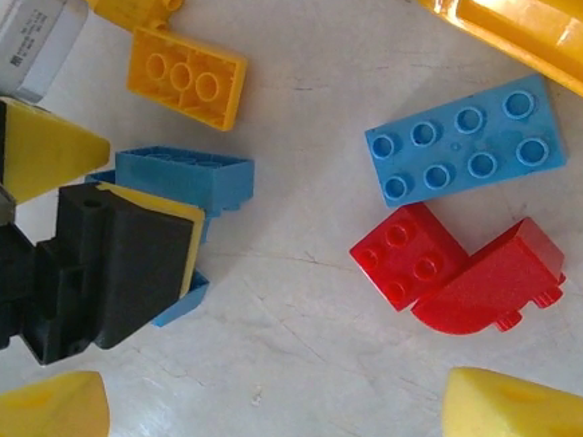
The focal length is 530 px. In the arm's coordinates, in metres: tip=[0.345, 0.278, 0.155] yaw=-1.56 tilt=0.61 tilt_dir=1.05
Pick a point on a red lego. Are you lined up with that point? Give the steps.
Red lego: at (412, 258)
Where the gripper would land if lowered vertically: (441, 243)
Offset right in the image: about -0.010 m
Offset up in the image: about -0.007 m
Image right, in the arm's axes = (cos(yaw), sin(yaw)) = (cos(-1.56), sin(-1.56)) = (0.011, -1.000)
Image up, in the arm's axes = (-sin(yaw), cos(yaw)) = (1.000, 0.011)
Move = offset right * image right + offset up * image up = -0.010 * (0.011, -1.000) + (-0.007) * (1.000, 0.011) = (-0.007, 0.010) m
Target = tip + move = (0.345, 0.278) + (-0.007, 0.010) = (0.338, 0.288) m
Length of the move = sqrt((-0.007)^2 + 0.010^2) = 0.012 m
Lined up (within 0.02 m)? 0.012 < 0.02, so yes
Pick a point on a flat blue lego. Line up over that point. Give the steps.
Flat blue lego: at (465, 138)
Where the gripper would land if lowered vertically: (441, 243)
Offset right in the image: about 0.007 m
Offset up in the image: about 0.039 m
Image right, in the arm's axes = (cos(yaw), sin(yaw)) = (cos(-1.56), sin(-1.56)) = (0.011, -1.000)
Image up, in the arm's axes = (-sin(yaw), cos(yaw)) = (1.000, 0.011)
Move = offset right * image right + offset up * image up = 0.007 * (0.011, -1.000) + 0.039 * (1.000, 0.011) = (0.039, -0.007) m
Target = tip + move = (0.345, 0.278) + (0.039, -0.007) = (0.384, 0.271) m
Length of the move = sqrt(0.039^2 + (-0.007)^2) = 0.040 m
Lined up before the move (within 0.02 m)? 0.040 >= 0.02, so no
